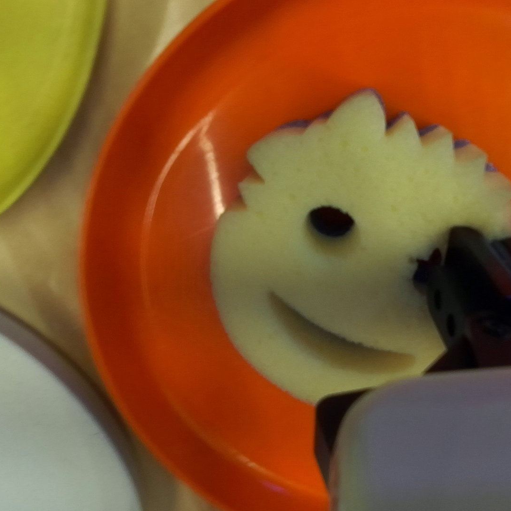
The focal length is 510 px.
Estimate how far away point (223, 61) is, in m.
0.174
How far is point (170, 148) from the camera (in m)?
0.189
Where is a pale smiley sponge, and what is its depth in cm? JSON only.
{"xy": [358, 192], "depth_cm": 15.2}
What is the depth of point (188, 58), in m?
0.164
